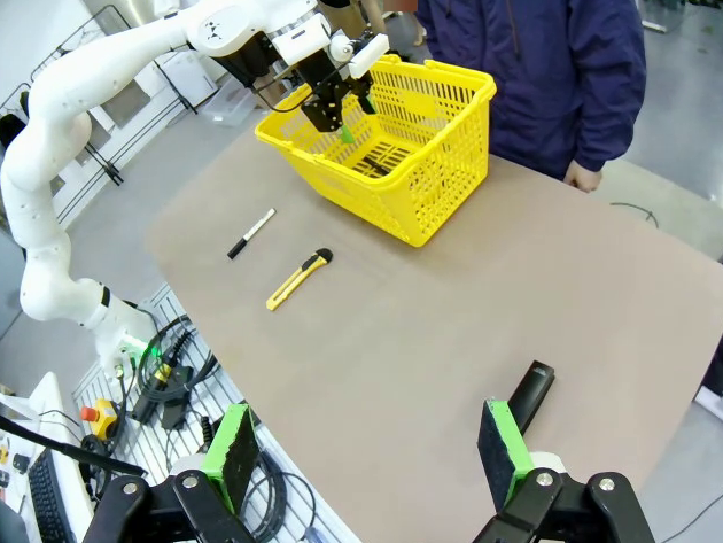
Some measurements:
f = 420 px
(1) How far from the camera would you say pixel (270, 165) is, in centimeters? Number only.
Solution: 97
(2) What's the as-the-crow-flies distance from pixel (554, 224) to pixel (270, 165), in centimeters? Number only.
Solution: 66
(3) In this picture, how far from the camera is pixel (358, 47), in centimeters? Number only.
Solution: 51
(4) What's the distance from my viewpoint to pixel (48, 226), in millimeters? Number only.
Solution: 696
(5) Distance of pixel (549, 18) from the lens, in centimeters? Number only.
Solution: 58
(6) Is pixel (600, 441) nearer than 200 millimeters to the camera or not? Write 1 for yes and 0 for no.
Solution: 0
